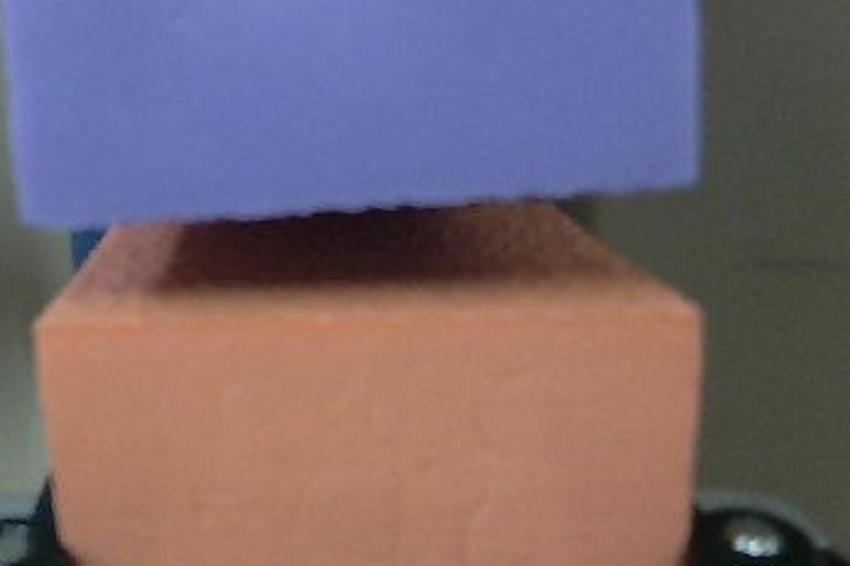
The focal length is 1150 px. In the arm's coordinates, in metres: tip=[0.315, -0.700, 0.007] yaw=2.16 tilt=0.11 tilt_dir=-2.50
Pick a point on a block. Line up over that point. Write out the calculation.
Block: pixel (373, 454)
Where the gripper would land: (347, 433)
Error right in the image ≈ 0.000 m
Error up in the image ≈ 0.018 m
Image right, in the arm's axes = (cos(yaw), sin(yaw)) = (cos(2.16), sin(2.16)) = (-0.556, 0.831)
Image up, in the arm's axes = (-sin(yaw), cos(yaw)) = (-0.831, -0.556)
Move = error right × image right + error up × image up = 0.000 × (-0.556, 0.831) + 0.018 × (-0.831, -0.556) = (-0.015, -0.010) m
Target = tip + move = (0.315, -0.700) + (-0.015, -0.010) = (0.300, -0.710) m
Distance to move = √((-0.015)² + (-0.010)²) = 0.018 m
Lined up before the move (within 0.02 m)? 0.018 < 0.02, so yes
